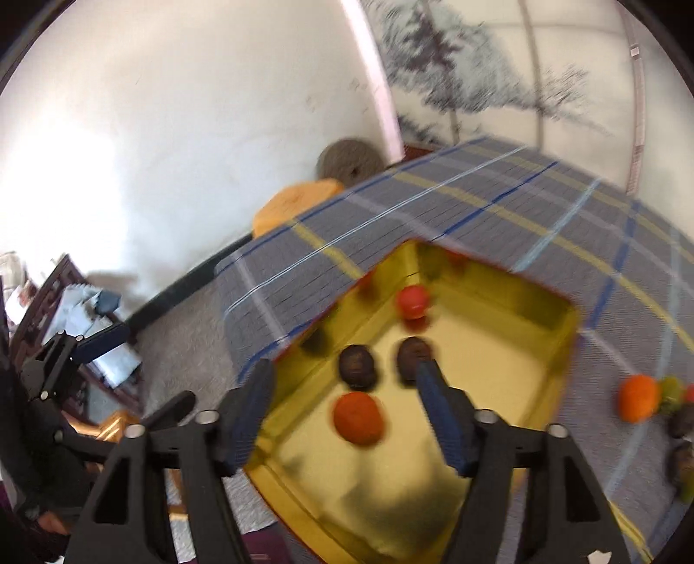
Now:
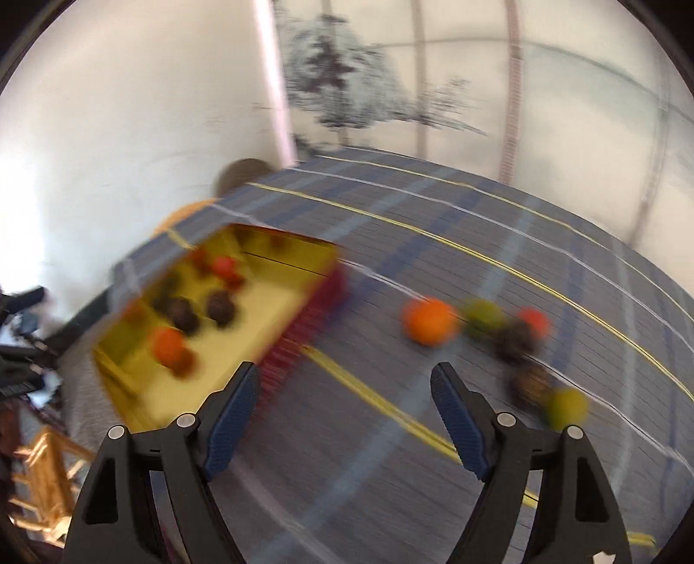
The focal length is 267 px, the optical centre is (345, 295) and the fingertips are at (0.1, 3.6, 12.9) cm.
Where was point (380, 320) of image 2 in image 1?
[585, 387]
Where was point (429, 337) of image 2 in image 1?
[636, 415]
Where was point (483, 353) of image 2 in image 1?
[659, 428]
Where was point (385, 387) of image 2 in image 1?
[600, 471]
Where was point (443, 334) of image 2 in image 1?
[648, 414]
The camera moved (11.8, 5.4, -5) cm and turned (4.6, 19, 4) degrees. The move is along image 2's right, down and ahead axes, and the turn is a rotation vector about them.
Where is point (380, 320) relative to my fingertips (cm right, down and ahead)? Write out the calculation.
In image 1: (585, 387)
Lens distortion: too large to triangulate
Depth: about 23.8 cm
Right of the camera = (x - centre x) * depth / focal length = (380 - 345) * 23.8 / 267 = 3.1 cm
Down from the camera = (y - centre y) * depth / focal length = (320 - 295) * 23.8 / 267 = 2.2 cm
Offset = (right, down, depth) - fingertips = (3.1, 2.2, 23.8) - (0.1, 3.6, 12.9) = (3.0, -1.4, 10.9) cm
Between the fingers? no
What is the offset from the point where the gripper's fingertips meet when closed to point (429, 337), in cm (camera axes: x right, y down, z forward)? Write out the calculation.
In image 1: (636, 415)
Lens distortion: too large to triangulate
Depth: about 19.8 cm
Right of the camera: about 6.5 cm
Down from the camera: about 3.2 cm
Offset = (right, down, depth) - fingertips = (6.5, 3.2, 19.8) - (0.1, 3.6, 12.9) = (6.4, -0.4, 6.9) cm
Between the fingers? no
